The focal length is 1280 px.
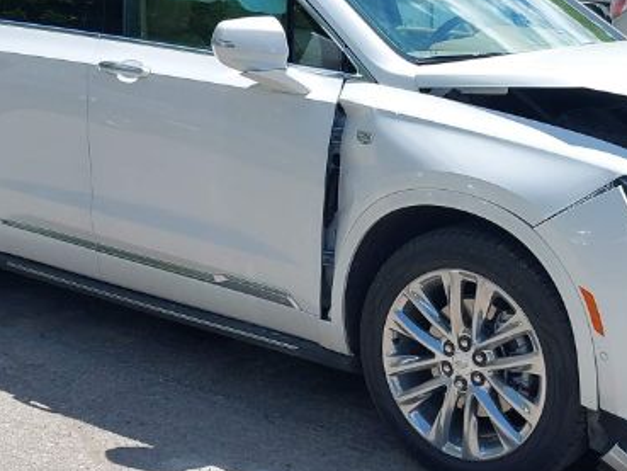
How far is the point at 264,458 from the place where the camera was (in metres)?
4.41

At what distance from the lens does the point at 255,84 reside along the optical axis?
4.47 meters

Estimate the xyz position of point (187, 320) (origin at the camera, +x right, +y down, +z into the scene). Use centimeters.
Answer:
(-47, 32, 487)

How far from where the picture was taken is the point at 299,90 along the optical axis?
4337 mm

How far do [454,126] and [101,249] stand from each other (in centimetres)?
174

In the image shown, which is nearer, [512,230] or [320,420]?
[512,230]

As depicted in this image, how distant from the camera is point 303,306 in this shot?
4424mm

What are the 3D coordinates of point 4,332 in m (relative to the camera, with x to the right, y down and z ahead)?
(-1.34, 0.42, 5.73)

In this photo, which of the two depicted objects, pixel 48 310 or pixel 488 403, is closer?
pixel 488 403

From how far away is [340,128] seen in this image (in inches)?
167

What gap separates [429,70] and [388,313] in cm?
81

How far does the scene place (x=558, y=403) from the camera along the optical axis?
12.4 ft

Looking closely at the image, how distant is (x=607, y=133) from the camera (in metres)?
3.91

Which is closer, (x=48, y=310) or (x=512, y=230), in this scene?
(x=512, y=230)

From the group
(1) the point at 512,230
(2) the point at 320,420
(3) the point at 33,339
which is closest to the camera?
(1) the point at 512,230

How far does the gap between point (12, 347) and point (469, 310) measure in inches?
93.0

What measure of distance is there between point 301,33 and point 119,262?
1.23 meters

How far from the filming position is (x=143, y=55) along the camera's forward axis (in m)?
4.90

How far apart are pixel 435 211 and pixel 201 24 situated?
1.29 meters

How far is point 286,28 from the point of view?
14.8ft

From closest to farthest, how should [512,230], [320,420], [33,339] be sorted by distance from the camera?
1. [512,230]
2. [320,420]
3. [33,339]

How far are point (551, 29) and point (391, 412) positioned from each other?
1.71 m

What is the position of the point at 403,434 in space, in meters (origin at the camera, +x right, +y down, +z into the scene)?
(0.30, 0.65, 4.22)
